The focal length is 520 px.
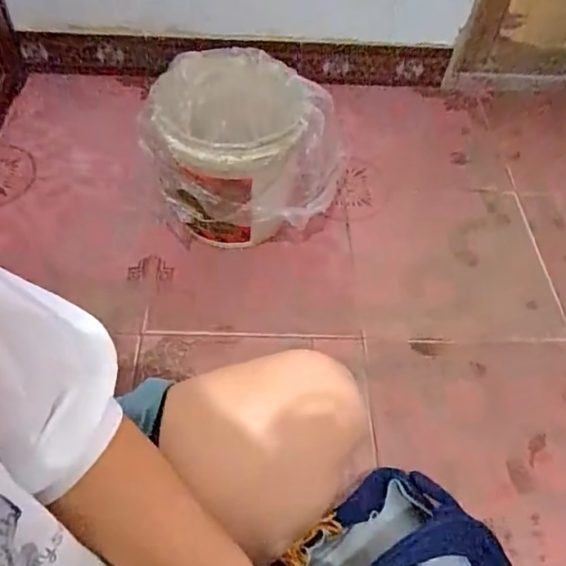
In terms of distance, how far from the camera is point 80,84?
1.34m

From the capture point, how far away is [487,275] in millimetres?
1068

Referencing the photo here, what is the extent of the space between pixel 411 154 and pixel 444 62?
278 millimetres

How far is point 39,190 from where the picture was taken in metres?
1.12

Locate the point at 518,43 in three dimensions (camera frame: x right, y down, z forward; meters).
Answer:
(0.648, -0.658, 1.462)

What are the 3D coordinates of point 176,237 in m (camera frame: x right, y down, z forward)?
(-0.220, -0.093, 1.058)

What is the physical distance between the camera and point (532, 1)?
1.34m

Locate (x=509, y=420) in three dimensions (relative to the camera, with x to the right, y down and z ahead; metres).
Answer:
(0.396, 0.240, 0.911)

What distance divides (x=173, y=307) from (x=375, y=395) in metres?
0.41

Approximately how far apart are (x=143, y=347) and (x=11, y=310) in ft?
2.07

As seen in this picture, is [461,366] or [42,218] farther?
[42,218]

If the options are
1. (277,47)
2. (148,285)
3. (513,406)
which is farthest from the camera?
(277,47)

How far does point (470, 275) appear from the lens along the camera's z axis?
3.517 ft

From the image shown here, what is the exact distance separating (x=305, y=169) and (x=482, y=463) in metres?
0.59

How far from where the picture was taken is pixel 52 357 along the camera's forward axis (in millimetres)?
321

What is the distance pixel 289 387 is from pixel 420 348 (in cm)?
58.7

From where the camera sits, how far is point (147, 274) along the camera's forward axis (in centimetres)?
104.0

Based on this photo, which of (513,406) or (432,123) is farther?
(432,123)

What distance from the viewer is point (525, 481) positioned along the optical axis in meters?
0.85

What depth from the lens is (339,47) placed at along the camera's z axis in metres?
1.36

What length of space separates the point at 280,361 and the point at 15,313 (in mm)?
227

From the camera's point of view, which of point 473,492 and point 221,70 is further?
point 221,70

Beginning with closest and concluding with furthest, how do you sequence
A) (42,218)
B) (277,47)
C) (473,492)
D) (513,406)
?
(473,492) → (513,406) → (42,218) → (277,47)
